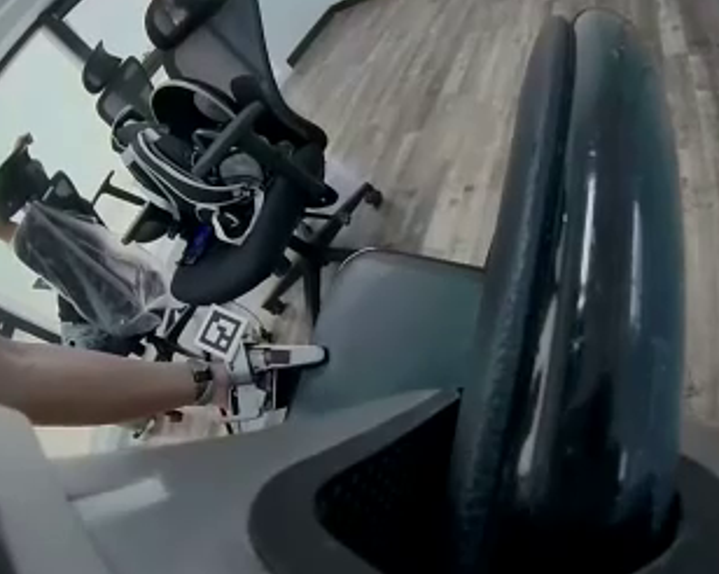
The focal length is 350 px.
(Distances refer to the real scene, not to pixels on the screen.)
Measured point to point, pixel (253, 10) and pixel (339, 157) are 0.891 metres apart.
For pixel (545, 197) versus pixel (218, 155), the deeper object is pixel (218, 155).
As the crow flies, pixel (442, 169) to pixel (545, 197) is 1.279 metres.
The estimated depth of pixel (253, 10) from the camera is 0.864 metres.
